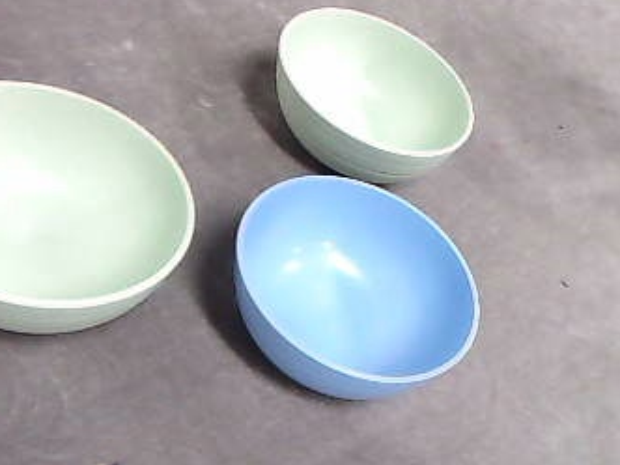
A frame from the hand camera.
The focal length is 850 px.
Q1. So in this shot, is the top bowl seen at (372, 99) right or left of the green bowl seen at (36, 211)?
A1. Right.

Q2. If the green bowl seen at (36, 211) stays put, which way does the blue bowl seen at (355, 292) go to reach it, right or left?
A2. Left.

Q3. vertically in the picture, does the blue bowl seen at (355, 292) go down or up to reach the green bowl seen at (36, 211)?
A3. Up.

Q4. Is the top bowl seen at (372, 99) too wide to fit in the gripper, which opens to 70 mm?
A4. Yes.

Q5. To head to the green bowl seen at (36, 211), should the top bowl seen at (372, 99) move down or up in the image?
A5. Down.

